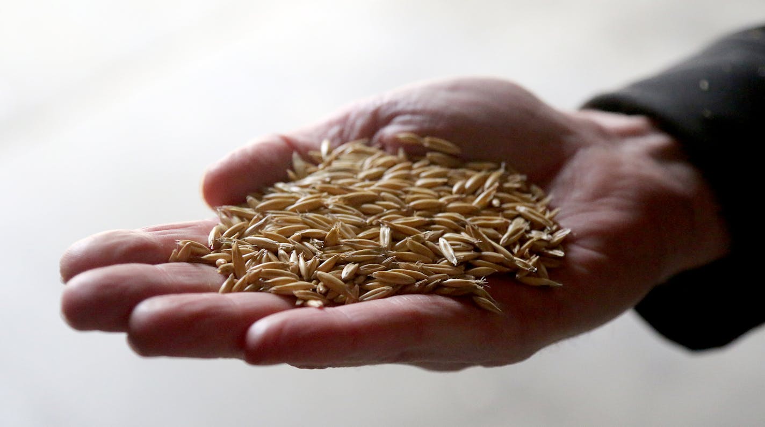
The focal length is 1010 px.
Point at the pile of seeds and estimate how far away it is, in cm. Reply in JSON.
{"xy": [384, 228], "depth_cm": 26.6}
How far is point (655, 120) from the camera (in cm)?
32.7
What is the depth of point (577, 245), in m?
0.278
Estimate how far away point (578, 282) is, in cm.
26.9
